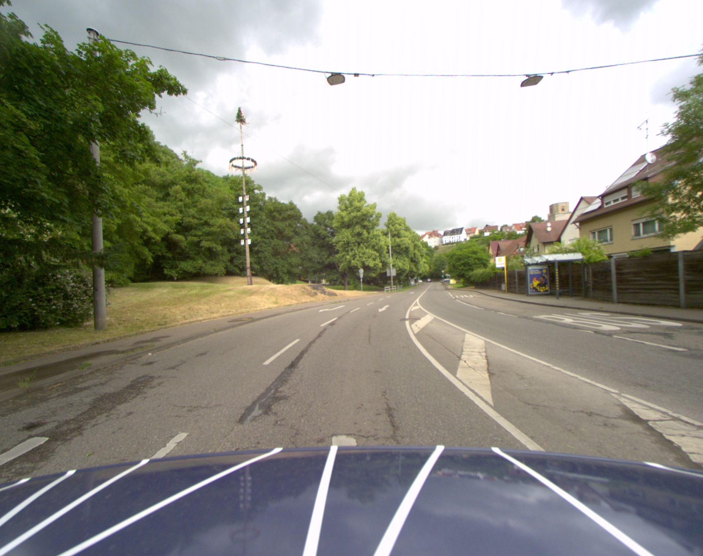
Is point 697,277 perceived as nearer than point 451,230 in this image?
Yes

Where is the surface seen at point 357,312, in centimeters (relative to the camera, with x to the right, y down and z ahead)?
(28, 199, 1805)

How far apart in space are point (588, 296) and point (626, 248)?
1249 cm

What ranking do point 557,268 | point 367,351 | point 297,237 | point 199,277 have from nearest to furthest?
point 367,351 < point 557,268 < point 199,277 < point 297,237

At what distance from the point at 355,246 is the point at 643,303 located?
112ft

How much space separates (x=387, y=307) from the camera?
68.4ft

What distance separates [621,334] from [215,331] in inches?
488

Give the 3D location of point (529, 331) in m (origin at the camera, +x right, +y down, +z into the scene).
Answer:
(5.64, 1.71, 10.36)

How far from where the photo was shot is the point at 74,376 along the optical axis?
5.47 metres

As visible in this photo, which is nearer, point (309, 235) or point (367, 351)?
point (367, 351)

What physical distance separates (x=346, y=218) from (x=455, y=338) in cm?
3710

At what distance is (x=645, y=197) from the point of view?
12.6m

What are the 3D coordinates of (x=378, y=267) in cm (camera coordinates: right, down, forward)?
(353, -139, 4434)

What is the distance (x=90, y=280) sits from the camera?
11.2 m

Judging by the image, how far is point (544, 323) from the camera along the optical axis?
1219 centimetres

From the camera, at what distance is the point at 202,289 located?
1027 inches

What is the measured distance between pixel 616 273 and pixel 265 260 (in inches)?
1645

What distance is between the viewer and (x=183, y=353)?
7.83m

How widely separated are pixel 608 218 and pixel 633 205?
3.36m

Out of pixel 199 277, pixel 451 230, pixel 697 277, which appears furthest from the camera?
pixel 199 277

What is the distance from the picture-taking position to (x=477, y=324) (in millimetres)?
11979

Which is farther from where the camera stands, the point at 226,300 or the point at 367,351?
the point at 226,300

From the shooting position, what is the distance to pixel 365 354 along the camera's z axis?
7536 millimetres
